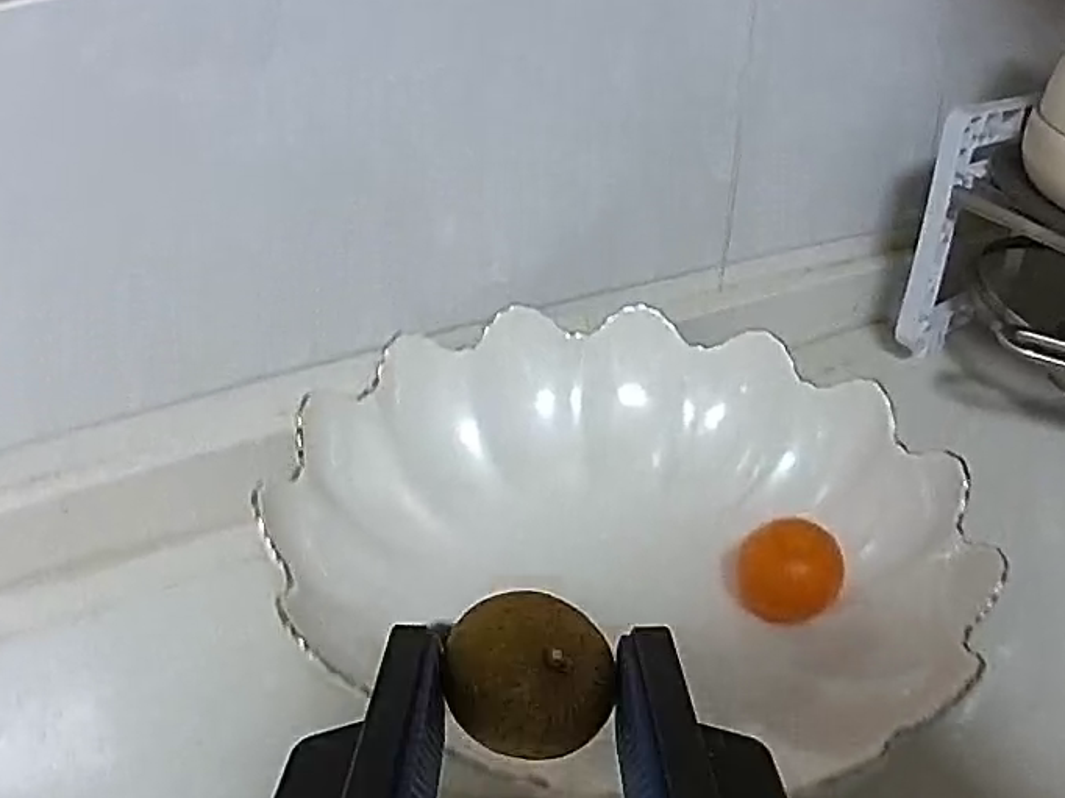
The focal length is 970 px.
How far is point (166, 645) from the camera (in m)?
0.372
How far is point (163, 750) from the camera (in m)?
0.328
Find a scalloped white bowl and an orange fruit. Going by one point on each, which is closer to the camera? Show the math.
Scalloped white bowl: pixel (603, 466), depth ≈ 46.3 cm
Orange fruit: pixel (786, 578), depth ≈ 37.5 cm
Comparison: 37.5 < 46.3
Answer: orange fruit
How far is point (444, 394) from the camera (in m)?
0.446
